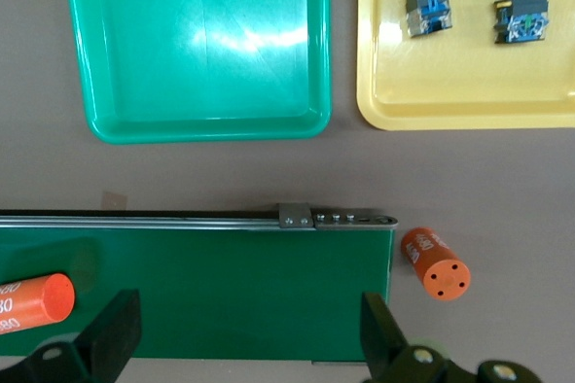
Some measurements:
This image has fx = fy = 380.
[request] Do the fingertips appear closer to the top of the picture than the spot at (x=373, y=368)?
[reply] yes
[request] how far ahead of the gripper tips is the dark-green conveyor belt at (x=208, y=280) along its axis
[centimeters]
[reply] 20.5 centimeters
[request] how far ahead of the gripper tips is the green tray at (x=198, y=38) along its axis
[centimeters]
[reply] 24.4 centimeters
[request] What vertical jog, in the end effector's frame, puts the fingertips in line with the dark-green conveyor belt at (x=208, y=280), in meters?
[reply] down by 0.080 meters
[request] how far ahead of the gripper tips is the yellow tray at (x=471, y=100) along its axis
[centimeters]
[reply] 24.4 centimeters
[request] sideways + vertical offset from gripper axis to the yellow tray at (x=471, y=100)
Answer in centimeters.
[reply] right by 21.7 centimeters and up by 10.0 centimeters
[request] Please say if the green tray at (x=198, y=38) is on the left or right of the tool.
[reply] left
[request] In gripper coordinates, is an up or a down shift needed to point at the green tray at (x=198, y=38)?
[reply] up
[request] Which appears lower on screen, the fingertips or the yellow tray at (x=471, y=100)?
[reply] the fingertips
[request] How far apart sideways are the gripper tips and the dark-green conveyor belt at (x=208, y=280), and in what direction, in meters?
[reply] left by 0.057 meters
